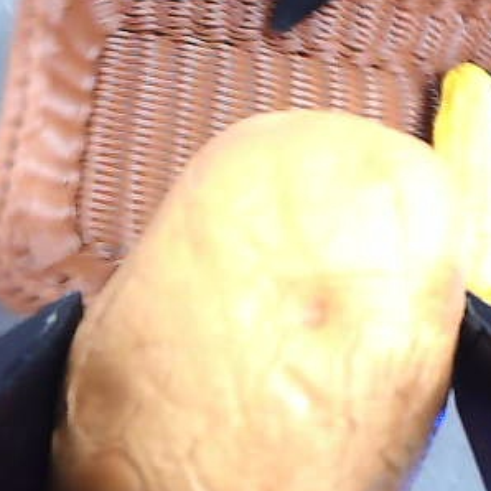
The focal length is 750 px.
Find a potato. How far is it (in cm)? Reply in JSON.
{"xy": [266, 335], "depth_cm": 9.9}
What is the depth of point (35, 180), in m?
0.415
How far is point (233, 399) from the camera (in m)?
0.097
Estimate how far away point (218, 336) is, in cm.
10.0
